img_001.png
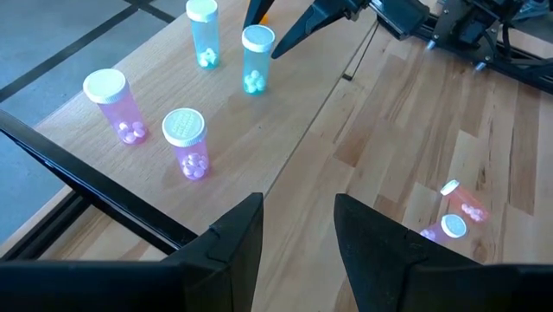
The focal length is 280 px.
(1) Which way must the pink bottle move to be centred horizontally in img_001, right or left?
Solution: Right
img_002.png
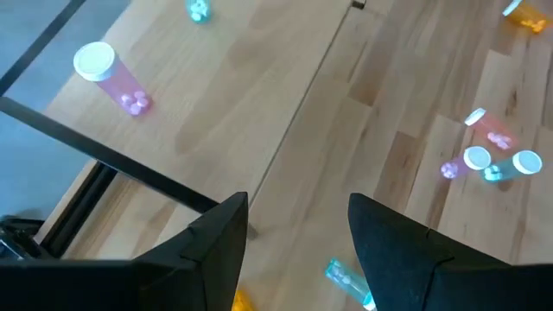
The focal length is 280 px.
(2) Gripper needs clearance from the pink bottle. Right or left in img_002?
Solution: Right
